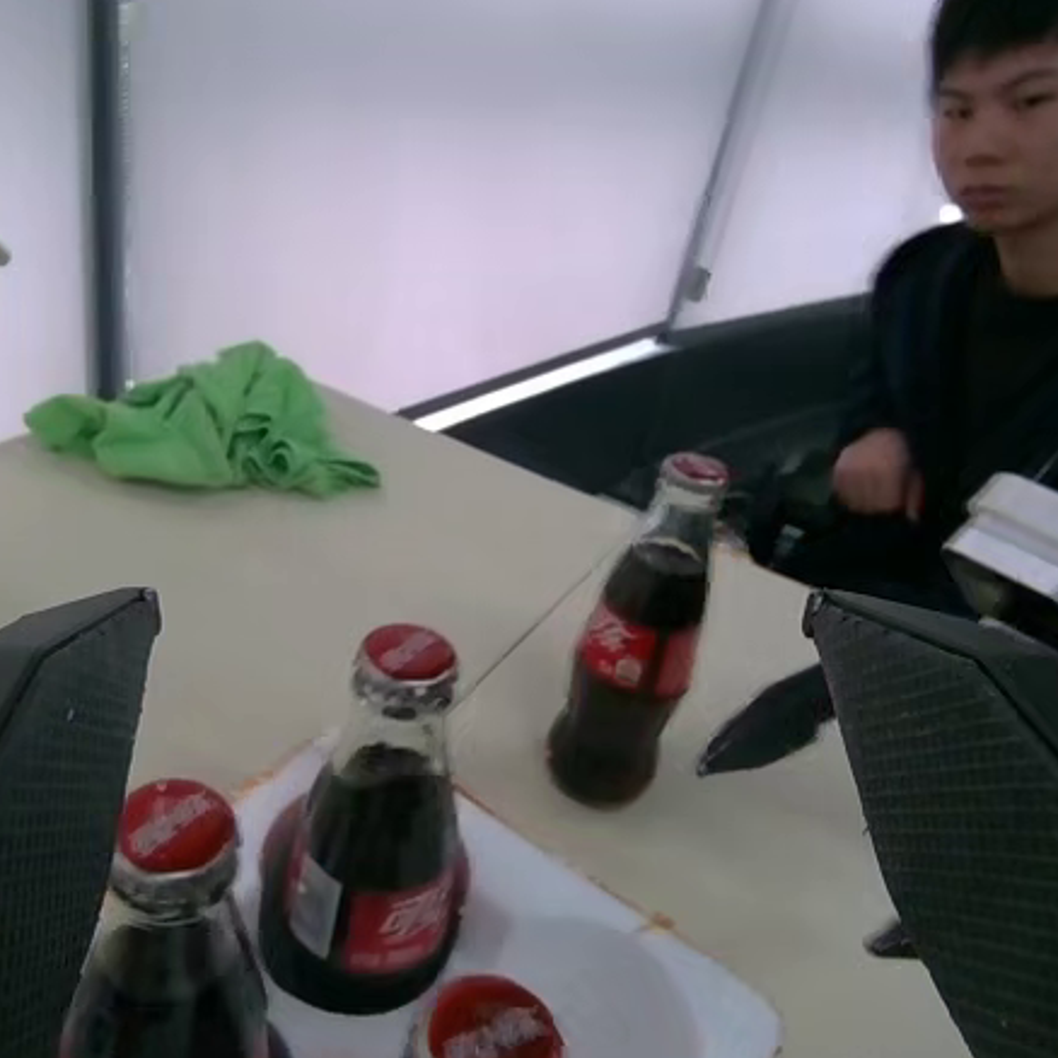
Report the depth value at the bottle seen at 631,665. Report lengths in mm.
431 millimetres.
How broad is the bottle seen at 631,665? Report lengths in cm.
4.6 centimetres.
